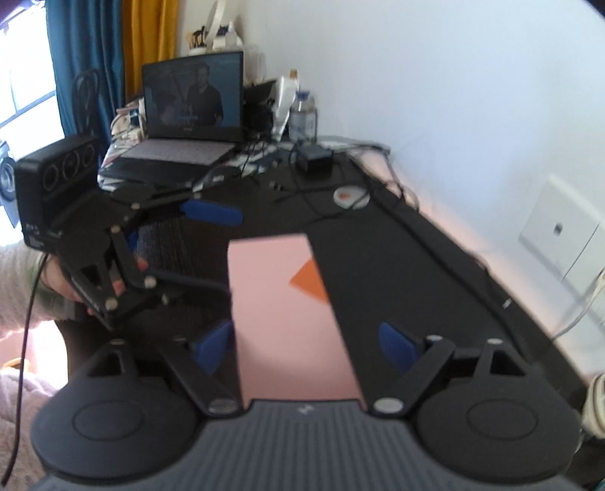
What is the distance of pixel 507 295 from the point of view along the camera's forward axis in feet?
0.97

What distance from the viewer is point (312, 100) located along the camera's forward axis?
0.62 meters

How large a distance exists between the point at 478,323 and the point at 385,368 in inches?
5.22

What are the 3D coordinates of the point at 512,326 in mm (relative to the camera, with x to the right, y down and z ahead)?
(252, 83, 263)

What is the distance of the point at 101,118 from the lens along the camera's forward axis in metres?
0.96

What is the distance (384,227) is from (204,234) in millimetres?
263

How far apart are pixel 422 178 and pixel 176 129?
2.104 ft

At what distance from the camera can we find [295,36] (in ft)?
1.90

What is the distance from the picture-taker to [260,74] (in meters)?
0.82

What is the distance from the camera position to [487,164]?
30.4 centimetres

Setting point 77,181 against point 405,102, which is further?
point 405,102

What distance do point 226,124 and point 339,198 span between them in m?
0.39

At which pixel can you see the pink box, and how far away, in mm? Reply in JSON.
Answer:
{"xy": [287, 317], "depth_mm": 148}

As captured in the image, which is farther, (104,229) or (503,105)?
(503,105)

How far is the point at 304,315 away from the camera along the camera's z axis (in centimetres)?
15.0

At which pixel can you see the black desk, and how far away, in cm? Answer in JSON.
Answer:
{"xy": [378, 242], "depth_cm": 37.6}

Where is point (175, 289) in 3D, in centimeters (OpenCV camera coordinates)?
(-7.3, 1.8, 14.6)

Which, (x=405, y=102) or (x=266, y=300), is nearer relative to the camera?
(x=266, y=300)

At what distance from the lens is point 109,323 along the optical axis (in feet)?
0.39
